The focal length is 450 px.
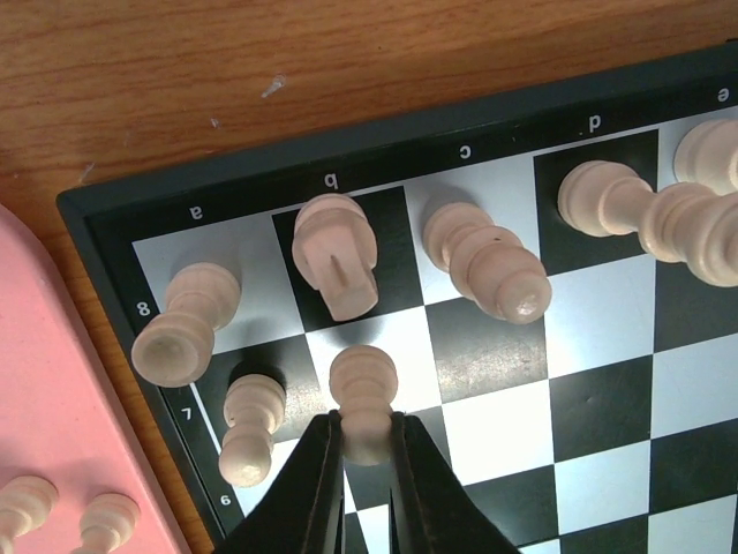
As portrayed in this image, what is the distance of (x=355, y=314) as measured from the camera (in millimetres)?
78

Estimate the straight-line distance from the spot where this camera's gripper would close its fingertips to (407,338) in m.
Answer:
0.032

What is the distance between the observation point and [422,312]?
11.7 cm

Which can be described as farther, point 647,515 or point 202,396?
point 647,515

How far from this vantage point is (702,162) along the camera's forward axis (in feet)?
0.337

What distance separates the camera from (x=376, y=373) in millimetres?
102

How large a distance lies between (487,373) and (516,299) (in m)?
0.059

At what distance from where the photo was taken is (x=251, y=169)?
0.331 ft

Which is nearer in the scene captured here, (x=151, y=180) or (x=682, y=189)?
(x=682, y=189)

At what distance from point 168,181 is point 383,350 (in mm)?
63

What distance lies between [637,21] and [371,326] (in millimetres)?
103

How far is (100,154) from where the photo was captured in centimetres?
11.1

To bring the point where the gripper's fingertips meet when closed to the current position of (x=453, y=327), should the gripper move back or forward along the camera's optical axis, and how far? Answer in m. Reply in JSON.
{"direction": "forward", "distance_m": 0.025}

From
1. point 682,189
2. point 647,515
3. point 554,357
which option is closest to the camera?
point 682,189

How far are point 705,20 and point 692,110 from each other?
1.16 inches

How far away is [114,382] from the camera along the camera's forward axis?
0.132 m

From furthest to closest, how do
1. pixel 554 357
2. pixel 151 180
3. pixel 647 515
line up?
1. pixel 647 515
2. pixel 554 357
3. pixel 151 180

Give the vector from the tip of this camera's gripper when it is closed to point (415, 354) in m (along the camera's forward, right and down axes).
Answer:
(0.026, 0.013, -0.014)

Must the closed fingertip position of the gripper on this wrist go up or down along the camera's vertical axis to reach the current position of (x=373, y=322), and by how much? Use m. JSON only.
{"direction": "up", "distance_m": 0.023}

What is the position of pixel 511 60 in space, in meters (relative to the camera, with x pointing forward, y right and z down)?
(0.114, 0.037, -0.056)

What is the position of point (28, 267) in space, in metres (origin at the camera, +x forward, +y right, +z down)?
(0.105, -0.079, -0.003)

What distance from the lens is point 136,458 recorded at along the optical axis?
127 millimetres

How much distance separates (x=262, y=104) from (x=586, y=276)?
9.4 centimetres

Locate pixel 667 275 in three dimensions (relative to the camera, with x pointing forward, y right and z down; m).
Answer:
(0.121, 0.082, -0.001)

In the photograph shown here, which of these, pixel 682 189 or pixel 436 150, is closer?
pixel 682 189

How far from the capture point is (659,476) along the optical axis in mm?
146

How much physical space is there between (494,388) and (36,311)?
12.7 cm
